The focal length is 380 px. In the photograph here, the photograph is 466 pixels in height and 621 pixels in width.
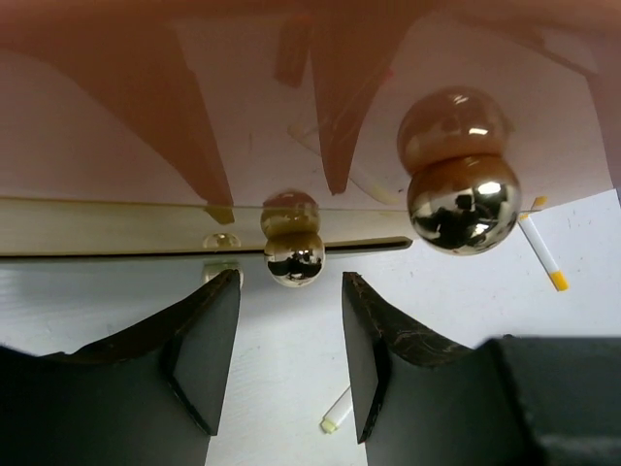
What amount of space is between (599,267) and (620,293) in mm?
69

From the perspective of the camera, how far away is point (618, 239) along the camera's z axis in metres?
0.613

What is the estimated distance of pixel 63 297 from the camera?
0.718ft

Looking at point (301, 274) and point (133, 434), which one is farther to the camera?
point (301, 274)

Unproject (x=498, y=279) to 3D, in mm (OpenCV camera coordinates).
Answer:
(222, 48, 430)

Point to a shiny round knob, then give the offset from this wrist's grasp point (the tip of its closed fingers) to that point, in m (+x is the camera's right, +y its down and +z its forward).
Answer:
[293,256], offset (0.002, -0.010, -0.014)

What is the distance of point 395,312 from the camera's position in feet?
0.329

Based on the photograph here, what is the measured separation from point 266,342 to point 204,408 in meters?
0.180

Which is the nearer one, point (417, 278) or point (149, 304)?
point (149, 304)

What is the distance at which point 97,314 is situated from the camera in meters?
0.226

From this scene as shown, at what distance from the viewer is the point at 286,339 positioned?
286 millimetres

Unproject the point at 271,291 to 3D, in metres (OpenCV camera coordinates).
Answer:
(-0.024, 0.041, 0.286)

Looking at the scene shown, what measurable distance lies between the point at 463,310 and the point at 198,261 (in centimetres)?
27.7

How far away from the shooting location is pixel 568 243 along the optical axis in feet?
1.723

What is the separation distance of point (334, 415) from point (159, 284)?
0.166m

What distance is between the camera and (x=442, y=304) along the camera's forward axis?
37.8cm

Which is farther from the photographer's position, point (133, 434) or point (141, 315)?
point (141, 315)

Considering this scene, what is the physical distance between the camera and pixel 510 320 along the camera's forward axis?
0.430 m
